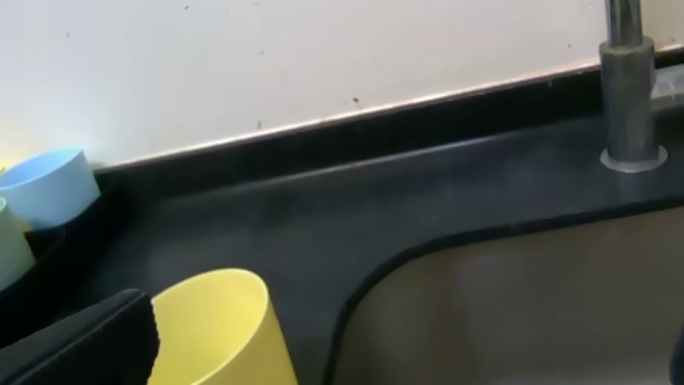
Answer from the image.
[request] Horizontally, relative to the yellow cup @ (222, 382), is the faucet left or right in the picture?
[reply] right
[request] Direction in the image for moving the faucet to the yellow cup? Answer up or down.
[reply] down
[request] Is the faucet a place that the yellow cup reaches by moving closer to the camera or farther from the camera?
[reply] farther
